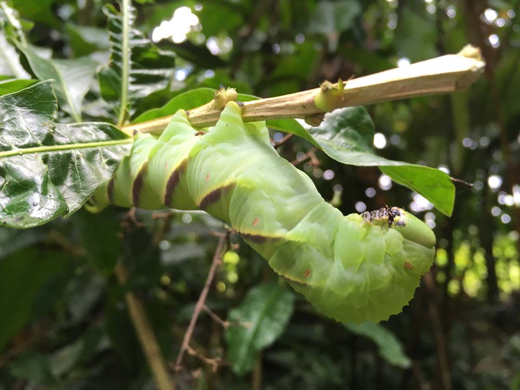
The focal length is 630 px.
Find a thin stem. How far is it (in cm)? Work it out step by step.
Location: (354, 92)
Edges: (122, 129), (484, 64)
Apparent size = √((484 - 122)² + (129 - 64)²) = 368 px
True size ≈ 9.5 cm
Depth = focal length × true size / apparent size = 630 × 9.5 / 368 = 16.3 cm
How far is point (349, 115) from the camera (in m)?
0.23
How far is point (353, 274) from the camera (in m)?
0.19
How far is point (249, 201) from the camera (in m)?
0.20
